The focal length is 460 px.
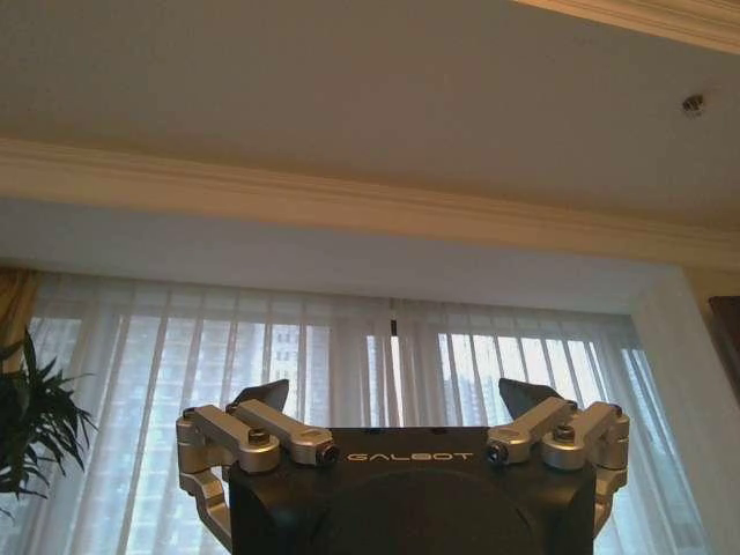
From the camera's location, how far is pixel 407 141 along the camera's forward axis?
1.786 metres

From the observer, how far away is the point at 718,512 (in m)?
2.011

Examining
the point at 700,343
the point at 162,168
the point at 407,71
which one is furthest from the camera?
the point at 700,343

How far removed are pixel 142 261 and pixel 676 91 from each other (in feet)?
7.523

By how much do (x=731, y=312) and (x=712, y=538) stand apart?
1013 mm

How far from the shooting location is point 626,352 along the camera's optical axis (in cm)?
302.3

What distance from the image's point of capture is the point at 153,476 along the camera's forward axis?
2.092m

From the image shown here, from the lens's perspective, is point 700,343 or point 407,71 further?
point 700,343

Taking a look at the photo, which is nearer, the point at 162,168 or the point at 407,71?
the point at 407,71

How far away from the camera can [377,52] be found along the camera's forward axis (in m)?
1.430

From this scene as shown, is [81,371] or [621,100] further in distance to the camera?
[81,371]

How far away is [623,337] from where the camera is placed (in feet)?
10.102

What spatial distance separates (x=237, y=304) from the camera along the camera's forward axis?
2.571 meters

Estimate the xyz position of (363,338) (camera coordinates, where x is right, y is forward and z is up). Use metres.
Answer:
(-0.032, 2.670, -0.331)

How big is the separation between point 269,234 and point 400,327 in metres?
1.144

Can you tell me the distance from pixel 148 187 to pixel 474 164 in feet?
4.338

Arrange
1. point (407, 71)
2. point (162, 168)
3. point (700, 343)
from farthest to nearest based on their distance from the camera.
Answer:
point (700, 343) > point (162, 168) > point (407, 71)

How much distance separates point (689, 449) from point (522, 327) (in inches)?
42.78

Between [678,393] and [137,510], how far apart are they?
2.624 meters

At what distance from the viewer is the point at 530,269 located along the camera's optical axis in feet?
7.518

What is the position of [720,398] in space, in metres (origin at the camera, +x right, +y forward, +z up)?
(1.588, 2.026, -0.527)

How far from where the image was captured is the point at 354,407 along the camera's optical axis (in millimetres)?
2470

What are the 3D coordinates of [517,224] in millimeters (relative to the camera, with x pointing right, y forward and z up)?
(692, 2119, 265)
